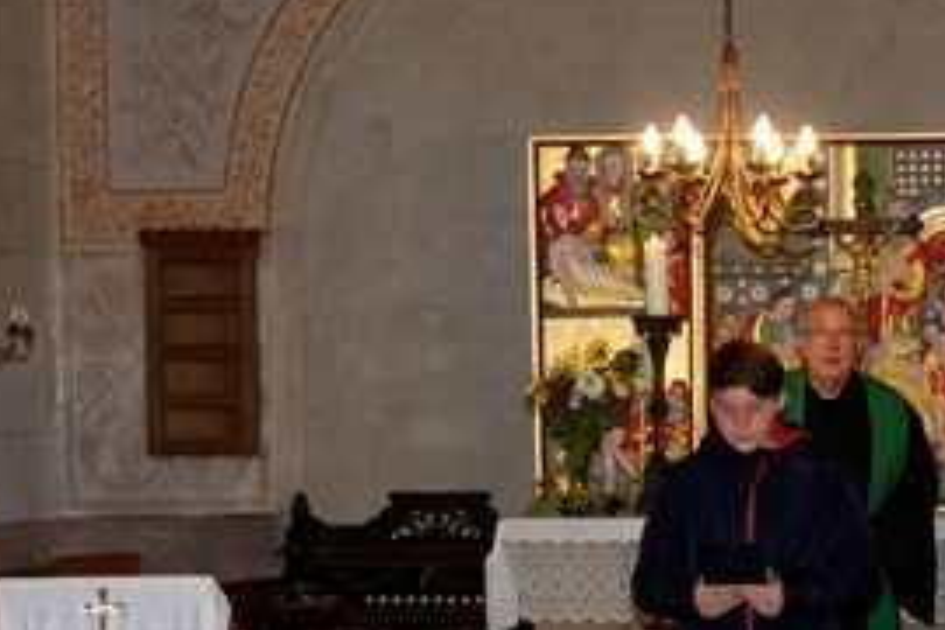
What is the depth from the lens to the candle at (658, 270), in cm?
867.2
